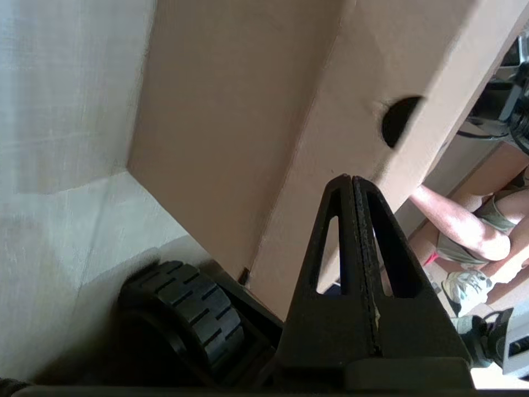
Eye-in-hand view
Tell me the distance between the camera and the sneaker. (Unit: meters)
Around 1.178 m
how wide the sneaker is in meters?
Around 0.146 m
